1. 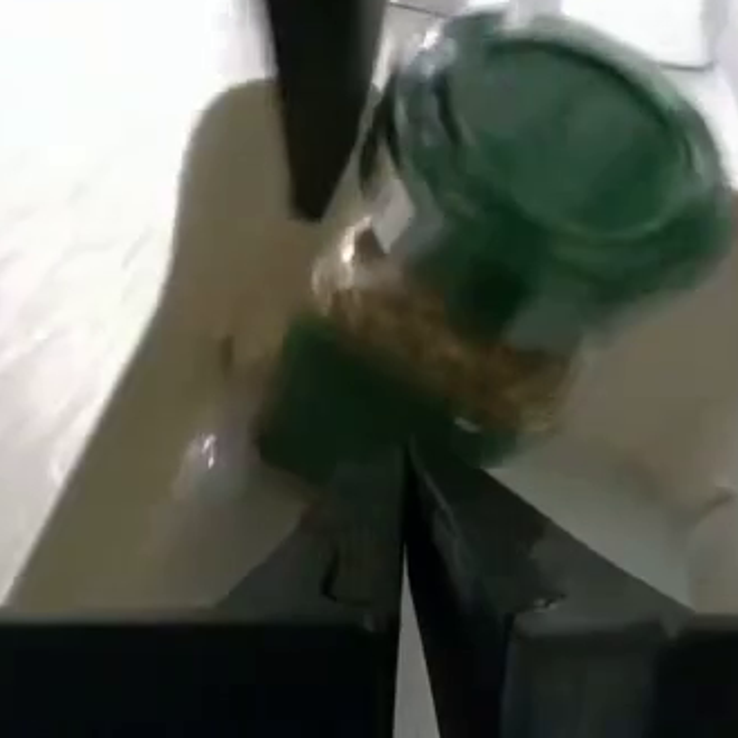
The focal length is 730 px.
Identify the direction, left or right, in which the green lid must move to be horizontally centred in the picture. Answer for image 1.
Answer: left
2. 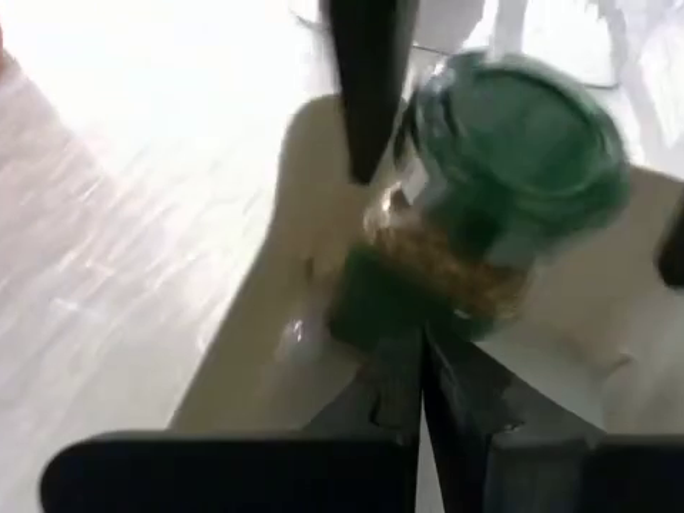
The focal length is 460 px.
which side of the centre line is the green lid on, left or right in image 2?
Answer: right
